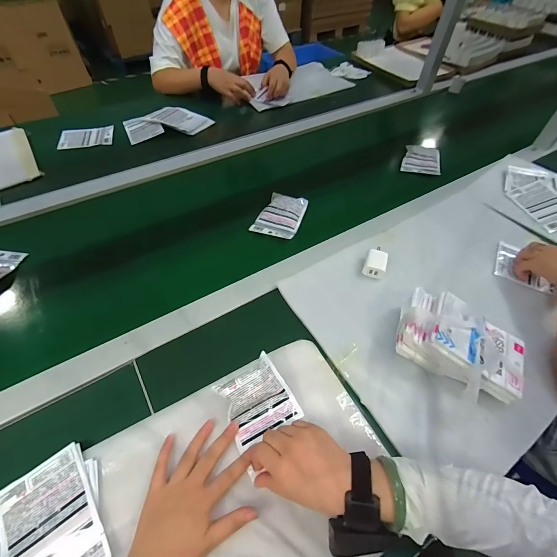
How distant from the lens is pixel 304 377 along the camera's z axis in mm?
470

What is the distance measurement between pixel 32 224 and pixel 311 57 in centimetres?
174.1

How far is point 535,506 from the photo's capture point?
306 mm

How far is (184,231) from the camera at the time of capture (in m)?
0.609

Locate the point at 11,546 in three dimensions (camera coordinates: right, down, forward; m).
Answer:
(-0.295, 0.297, 0.337)

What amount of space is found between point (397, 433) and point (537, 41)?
215.2cm

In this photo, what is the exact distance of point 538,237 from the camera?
2.126ft

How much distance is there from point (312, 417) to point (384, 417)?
0.101 meters

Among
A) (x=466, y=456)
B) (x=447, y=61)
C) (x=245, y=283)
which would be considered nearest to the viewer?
(x=466, y=456)

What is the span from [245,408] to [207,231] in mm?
358

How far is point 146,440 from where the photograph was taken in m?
0.408

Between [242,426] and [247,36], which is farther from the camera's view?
[247,36]

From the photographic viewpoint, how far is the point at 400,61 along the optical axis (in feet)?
4.200

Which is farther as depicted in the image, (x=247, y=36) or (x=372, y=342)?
(x=247, y=36)

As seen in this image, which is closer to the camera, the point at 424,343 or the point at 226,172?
the point at 424,343

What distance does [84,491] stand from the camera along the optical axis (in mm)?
363

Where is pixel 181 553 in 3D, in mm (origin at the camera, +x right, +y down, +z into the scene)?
(-100, 283, 313)

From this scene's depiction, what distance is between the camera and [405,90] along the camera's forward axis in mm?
1076

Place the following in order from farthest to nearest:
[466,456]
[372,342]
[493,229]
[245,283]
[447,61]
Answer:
[447,61] > [493,229] > [245,283] > [372,342] > [466,456]

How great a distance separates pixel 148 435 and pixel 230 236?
385 mm

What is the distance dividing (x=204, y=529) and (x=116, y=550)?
0.335 ft

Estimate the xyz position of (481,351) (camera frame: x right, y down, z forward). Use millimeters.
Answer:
(286, 102, 429)

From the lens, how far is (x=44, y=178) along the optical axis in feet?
2.437
